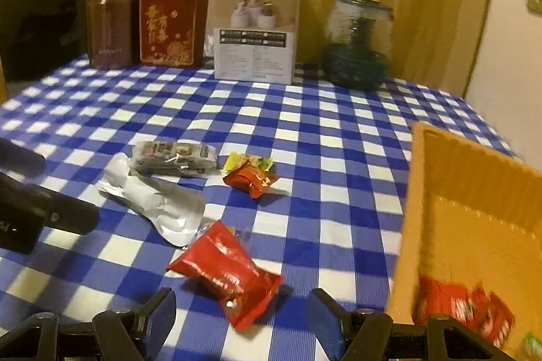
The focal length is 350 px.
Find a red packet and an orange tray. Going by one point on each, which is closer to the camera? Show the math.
Red packet: pixel (215, 259), depth: about 22.0 cm
Orange tray: pixel (485, 217), depth: about 30.5 cm
Compare the depths: 22.0 < 30.5
Closer: red packet
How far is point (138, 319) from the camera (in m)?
0.095
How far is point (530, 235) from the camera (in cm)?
28.2
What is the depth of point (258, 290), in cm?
20.9
